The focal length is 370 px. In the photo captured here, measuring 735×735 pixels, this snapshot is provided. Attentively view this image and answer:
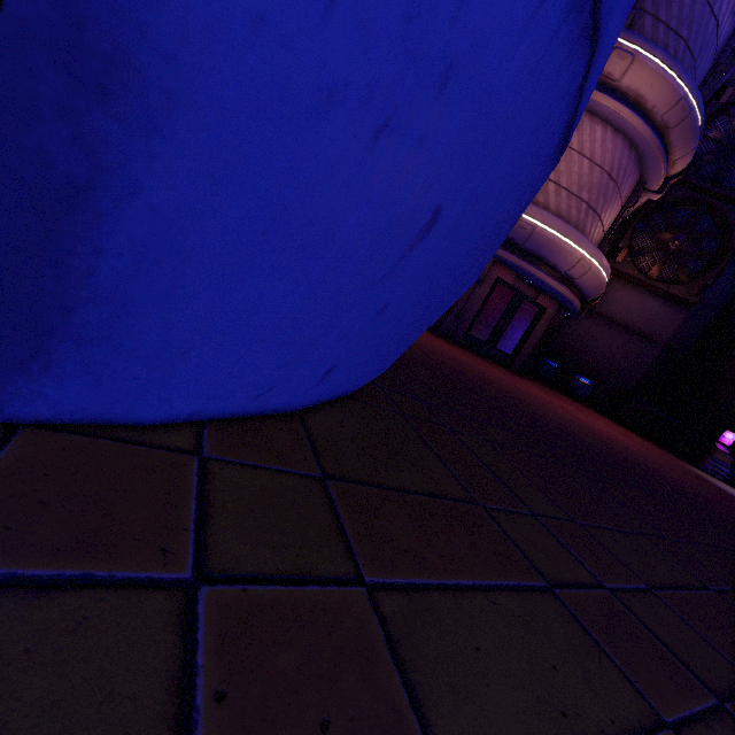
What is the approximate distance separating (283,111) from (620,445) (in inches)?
374

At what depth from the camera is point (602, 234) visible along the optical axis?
12719 mm

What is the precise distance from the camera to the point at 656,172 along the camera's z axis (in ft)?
38.4

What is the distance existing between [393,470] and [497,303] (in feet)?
39.6

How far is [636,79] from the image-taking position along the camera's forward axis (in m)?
9.70

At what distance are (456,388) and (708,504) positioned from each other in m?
4.99

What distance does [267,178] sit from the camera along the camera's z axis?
2.42ft

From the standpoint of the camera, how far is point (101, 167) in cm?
60

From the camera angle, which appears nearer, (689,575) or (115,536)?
(115,536)

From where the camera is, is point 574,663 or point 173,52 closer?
point 173,52

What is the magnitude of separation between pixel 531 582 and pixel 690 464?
17821 millimetres

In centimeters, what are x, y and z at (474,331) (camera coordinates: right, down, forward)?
(373, -126, 1277)

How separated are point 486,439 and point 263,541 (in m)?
2.39

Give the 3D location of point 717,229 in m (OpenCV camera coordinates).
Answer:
(14.92, -5.90, 15.68)

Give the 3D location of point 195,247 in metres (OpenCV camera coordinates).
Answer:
(-0.36, -0.25, 0.77)

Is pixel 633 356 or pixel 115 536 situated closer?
pixel 115 536

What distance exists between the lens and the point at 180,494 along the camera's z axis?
38.6 inches

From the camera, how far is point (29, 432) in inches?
36.6

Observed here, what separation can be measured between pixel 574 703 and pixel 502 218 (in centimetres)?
171

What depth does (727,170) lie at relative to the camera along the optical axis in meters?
15.3

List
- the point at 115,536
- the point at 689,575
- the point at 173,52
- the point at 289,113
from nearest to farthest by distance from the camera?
1. the point at 173,52
2. the point at 289,113
3. the point at 115,536
4. the point at 689,575

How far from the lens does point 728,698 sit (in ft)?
4.36

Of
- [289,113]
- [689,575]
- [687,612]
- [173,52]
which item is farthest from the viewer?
[689,575]
